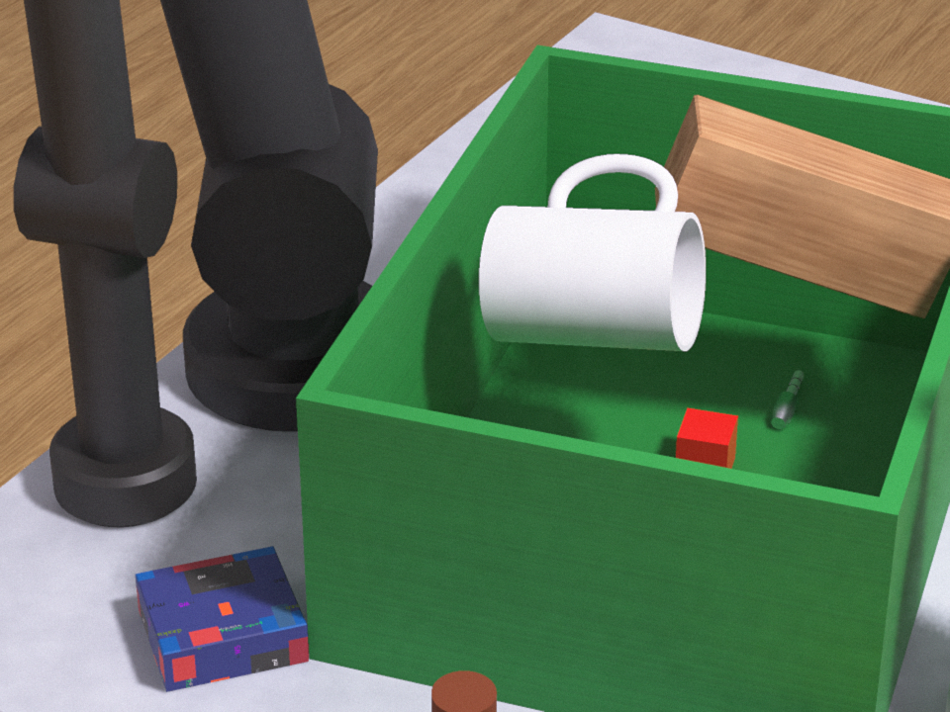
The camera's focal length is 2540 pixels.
### If I'm looking through this camera, how far away is the block located at (x=812, y=207)?
(1) 1.39m (2) 2.13m (3) 0.91m (4) 3.26m
1

### how far away is the plug located at (x=787, y=402) from the camera in this shot
(1) 0.69m (2) 1.52m
2

### How much distance lies between the plug located at (x=787, y=402) and the block located at (x=812, y=207), point to point?
(1) 0.03m (2) 0.10m (3) 0.05m (4) 0.17m
4

### Could you work out the distance between point (x=243, y=232) and the box located at (x=221, y=618)?
(1) 0.11m (2) 0.03m (3) 0.24m (4) 0.05m
3

